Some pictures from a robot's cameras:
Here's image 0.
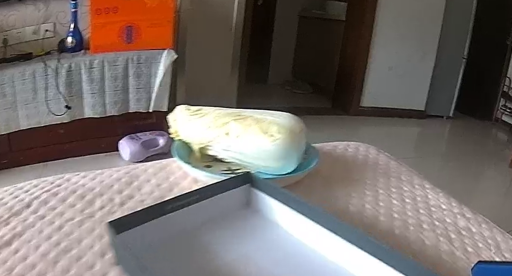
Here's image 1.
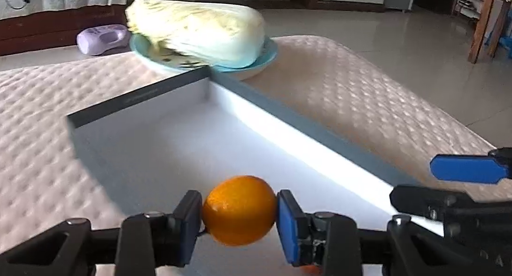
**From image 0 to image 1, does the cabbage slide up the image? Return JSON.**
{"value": "yes"}

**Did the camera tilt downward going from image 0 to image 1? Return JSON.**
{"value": "yes"}

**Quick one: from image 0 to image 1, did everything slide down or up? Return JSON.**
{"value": "up"}

